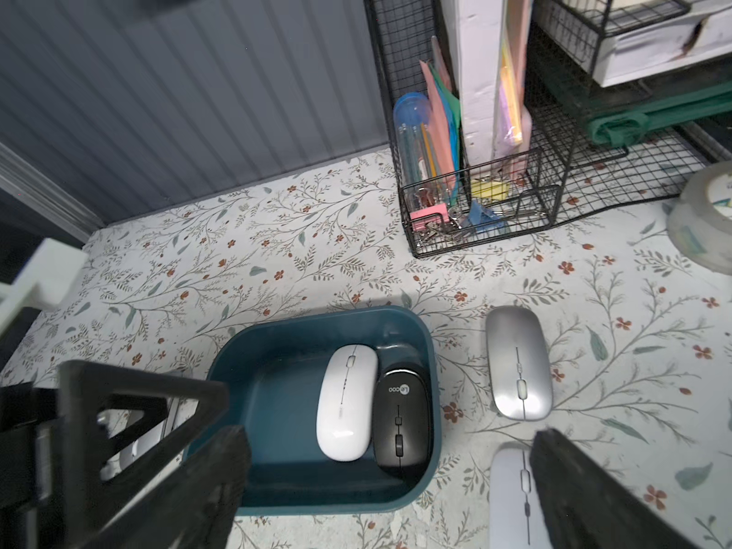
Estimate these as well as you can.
Which way is the white mouse at pixel [347, 401] from the gripper, left or right? Tell me briefly.
Left, as far as I can tell.
Question for the scene: gripper goes 20 centimetres ahead in its facing direction — is the black mouse at pixel [400, 418] still beyond it?
No
How far must the arm move sideways so the gripper is aligned with the black mouse at pixel [400, 418]? (in cm) Tell me briefly.
Just about 0.6 centimetres to the right.
I want to know how far the white mouse at pixel [347, 401] is from the camera. (in cm) Answer in a sentence.
It's about 31.0 centimetres away.
